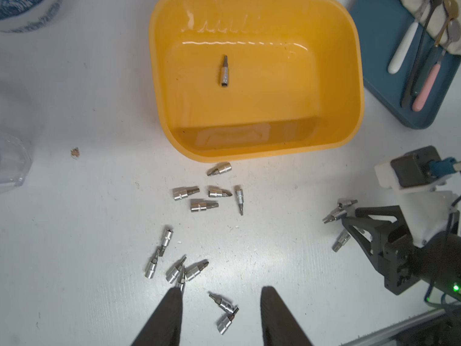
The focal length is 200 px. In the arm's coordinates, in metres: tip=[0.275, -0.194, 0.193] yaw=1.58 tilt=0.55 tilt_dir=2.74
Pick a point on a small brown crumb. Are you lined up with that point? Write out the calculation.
Small brown crumb: at (74, 151)
Spot straight below the gripper: (170, 214)
Offset right in the image ≈ -0.112 m
Offset up in the image ≈ 0.075 m
Image right, in the arm's axes = (cos(yaw), sin(yaw)) = (cos(1.58), sin(1.58)) = (-0.009, 1.000)
Image up, in the arm's axes = (-sin(yaw), cos(yaw)) = (-1.000, -0.009)
Move = offset right × image right + offset up × image up = -0.112 × (-0.009, 1.000) + 0.075 × (-1.000, -0.009) = (-0.074, -0.113) m
Target = tip + move = (0.275, -0.194) + (-0.074, -0.113) = (0.201, -0.307) m
Distance to move = √((-0.074)² + (-0.113)²) = 0.135 m
Lined up (within 0.02 m)? 0.135 ≥ 0.02, so no
